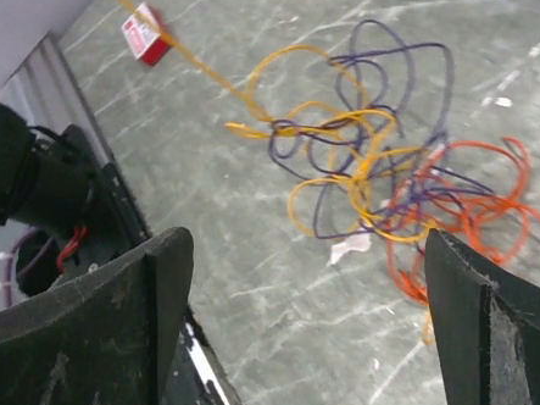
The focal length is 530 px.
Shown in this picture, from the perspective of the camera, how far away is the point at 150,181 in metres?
0.485

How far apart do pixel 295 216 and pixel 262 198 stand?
0.036 meters

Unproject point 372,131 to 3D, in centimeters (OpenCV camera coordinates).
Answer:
(7.2, -5.0, 36.2)

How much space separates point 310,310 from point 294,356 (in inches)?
1.20

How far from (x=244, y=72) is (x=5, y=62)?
1.311 ft

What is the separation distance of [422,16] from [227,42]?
192 millimetres

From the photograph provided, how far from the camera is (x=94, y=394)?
0.094 metres

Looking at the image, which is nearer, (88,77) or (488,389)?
(488,389)

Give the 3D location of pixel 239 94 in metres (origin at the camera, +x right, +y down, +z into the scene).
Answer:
(-0.025, -0.093, 0.455)

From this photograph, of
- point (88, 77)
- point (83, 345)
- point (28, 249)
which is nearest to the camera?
point (83, 345)

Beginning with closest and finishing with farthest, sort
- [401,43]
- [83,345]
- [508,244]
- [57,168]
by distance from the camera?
1. [83,345]
2. [508,244]
3. [401,43]
4. [57,168]

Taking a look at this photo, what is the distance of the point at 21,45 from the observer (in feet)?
2.282

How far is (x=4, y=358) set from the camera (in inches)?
2.74

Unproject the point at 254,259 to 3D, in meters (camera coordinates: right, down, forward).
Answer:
(-0.010, 0.040, 0.387)

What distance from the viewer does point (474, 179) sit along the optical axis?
307 mm

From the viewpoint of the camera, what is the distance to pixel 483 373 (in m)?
0.092

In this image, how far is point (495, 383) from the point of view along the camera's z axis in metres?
0.086

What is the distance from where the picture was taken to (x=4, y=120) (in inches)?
16.65

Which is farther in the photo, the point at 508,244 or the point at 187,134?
the point at 187,134

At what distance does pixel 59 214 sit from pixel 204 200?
0.136 meters

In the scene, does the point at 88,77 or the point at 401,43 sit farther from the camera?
the point at 88,77

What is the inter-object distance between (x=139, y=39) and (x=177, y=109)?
103 millimetres

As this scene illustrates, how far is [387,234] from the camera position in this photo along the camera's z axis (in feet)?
1.073
